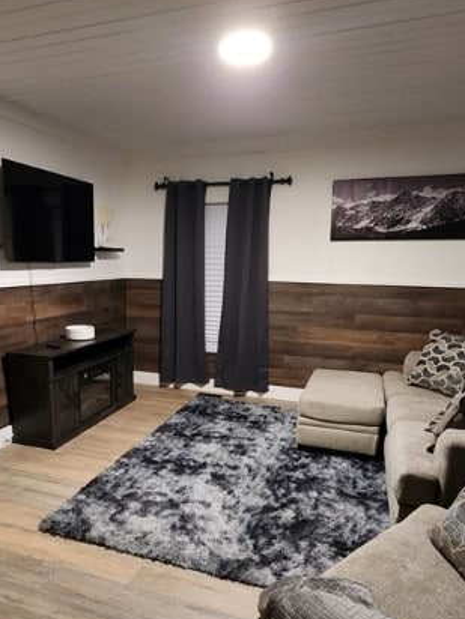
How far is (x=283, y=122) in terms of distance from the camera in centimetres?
398

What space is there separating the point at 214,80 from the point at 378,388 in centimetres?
242

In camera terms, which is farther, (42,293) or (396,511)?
(42,293)

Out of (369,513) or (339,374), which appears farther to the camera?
(339,374)

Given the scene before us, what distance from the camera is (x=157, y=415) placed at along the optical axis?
400 centimetres

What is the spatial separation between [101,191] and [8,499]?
312 cm

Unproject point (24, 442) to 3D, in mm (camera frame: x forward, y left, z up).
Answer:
(3205, 1597, -1030)

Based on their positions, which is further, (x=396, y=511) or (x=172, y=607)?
(x=396, y=511)

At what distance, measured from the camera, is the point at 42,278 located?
3662mm

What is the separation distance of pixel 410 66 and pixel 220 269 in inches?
93.8

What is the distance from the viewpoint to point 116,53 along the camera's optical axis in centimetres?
257

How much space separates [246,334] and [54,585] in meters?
3.10

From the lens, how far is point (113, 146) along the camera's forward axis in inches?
186

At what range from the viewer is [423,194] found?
14.0ft

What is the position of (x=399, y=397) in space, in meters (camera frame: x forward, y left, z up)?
(3.23, -1.13, -0.64)

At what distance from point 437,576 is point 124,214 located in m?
4.47

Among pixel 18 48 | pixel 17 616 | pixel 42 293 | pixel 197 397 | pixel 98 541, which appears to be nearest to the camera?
pixel 17 616

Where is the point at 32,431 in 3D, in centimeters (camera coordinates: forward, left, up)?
(317, 152, -94)

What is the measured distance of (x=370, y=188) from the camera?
14.3 ft

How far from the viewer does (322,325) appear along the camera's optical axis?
4.49 m

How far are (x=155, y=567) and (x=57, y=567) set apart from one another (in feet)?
1.49

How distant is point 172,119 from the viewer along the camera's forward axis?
384 centimetres

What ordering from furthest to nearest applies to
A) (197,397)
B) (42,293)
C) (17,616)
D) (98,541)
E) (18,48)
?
(197,397) > (42,293) > (18,48) > (98,541) > (17,616)
